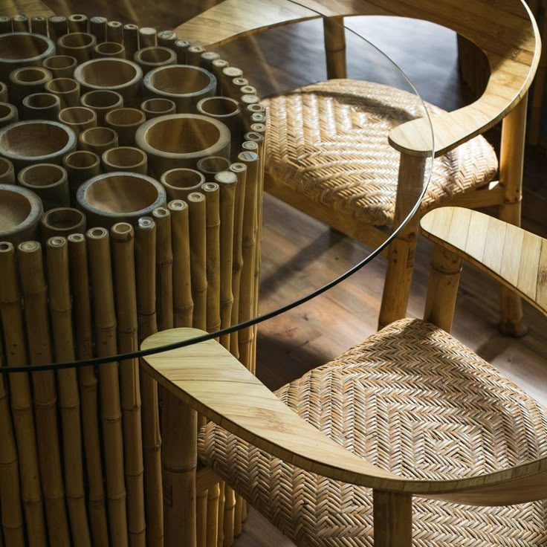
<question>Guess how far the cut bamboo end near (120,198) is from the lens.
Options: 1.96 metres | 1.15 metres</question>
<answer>1.96 metres</answer>
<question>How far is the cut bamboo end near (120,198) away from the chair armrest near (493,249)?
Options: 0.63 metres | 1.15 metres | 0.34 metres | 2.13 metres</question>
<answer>0.63 metres</answer>
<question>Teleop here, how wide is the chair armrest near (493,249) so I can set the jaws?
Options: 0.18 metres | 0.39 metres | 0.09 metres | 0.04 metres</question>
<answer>0.09 metres</answer>
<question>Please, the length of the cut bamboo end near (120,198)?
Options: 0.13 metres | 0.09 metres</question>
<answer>0.13 metres</answer>
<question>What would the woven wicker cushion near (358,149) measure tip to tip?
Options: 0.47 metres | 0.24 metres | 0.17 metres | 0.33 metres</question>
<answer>0.47 metres</answer>
